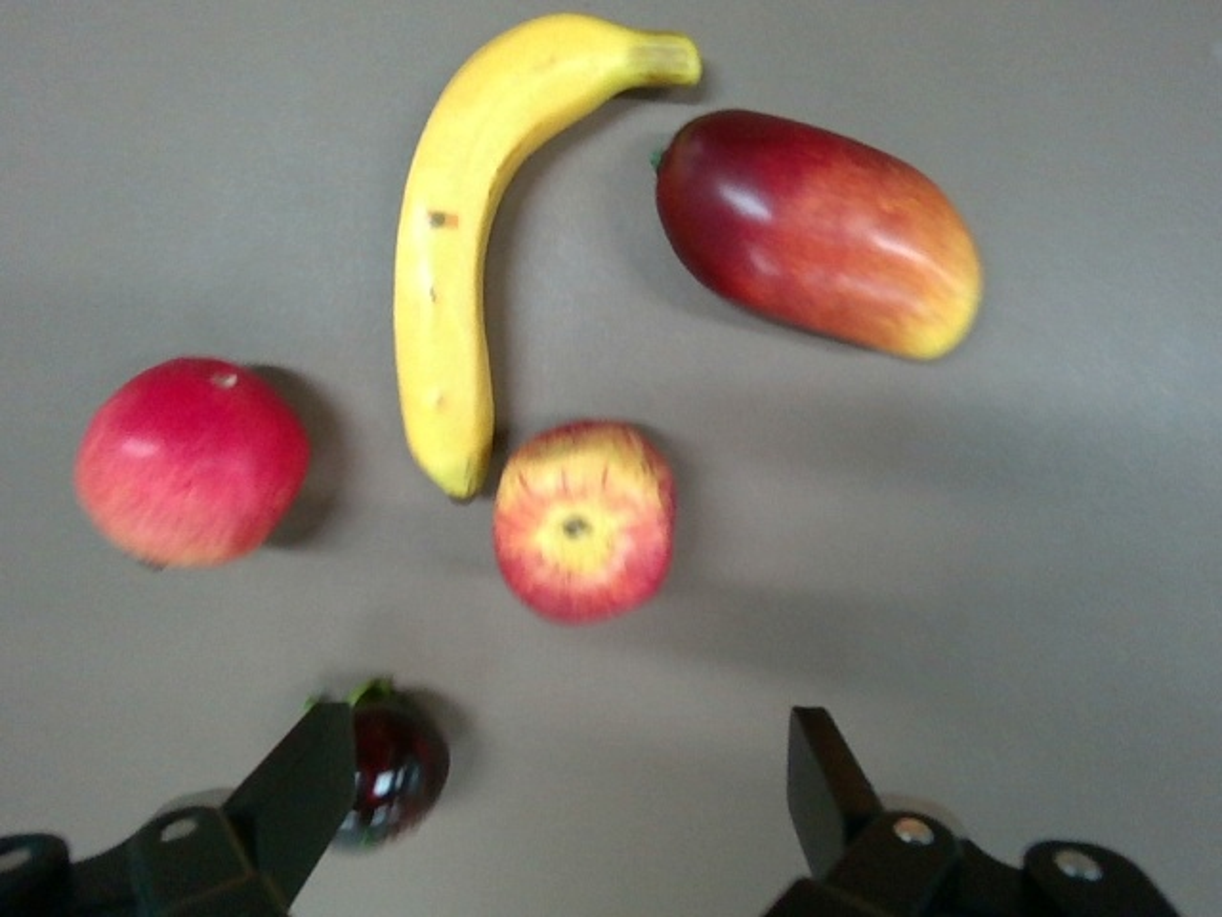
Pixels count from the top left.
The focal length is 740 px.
(1) At what distance from the camera does the banana appear? I need it in cm. Number only.
Solution: 26.1
(2) Could you tell me how far apart the banana located at (x=554, y=67) and the apple located at (x=583, y=511) really are? I need it in cm. Number only.
Solution: 15.7
(3) Depth of the apple located at (x=583, y=511) from the viewer? I need it in cm. Number only.
Solution: 25.0
(4) Let's figure out how wide the apple located at (x=583, y=511) is. I need it in cm. Number only.
Solution: 6.2
